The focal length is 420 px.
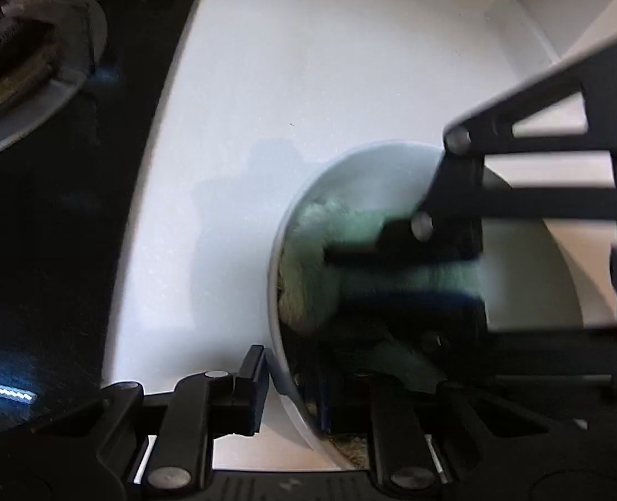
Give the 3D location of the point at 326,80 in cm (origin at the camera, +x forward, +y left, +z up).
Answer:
(28.7, -1.4, 12.5)

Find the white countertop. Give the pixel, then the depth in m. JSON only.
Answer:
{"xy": [327, 63], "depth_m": 0.296}

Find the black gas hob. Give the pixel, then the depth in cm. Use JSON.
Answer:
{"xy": [15, 230], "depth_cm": 16.9}

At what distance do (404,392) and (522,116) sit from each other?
78 millimetres

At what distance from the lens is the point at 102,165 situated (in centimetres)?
19.9

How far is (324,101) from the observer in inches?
10.89

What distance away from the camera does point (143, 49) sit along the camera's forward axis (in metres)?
0.24

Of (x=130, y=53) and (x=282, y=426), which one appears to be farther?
(x=130, y=53)

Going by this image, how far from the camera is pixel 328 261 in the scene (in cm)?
15.3

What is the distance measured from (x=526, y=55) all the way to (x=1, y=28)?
48.7 cm

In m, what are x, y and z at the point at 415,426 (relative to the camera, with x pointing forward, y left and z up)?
(0.077, -0.022, -0.035)

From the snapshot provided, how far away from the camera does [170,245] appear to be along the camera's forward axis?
0.20 m

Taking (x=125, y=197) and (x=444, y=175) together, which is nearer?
(x=444, y=175)

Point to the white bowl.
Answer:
(530, 258)

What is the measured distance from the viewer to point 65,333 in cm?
16.0

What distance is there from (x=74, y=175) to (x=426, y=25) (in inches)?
14.34

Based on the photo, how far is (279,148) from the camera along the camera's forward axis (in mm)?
247

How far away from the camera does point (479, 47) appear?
1.304 ft

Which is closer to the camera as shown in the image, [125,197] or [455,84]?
[125,197]

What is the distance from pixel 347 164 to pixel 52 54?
7.65 inches
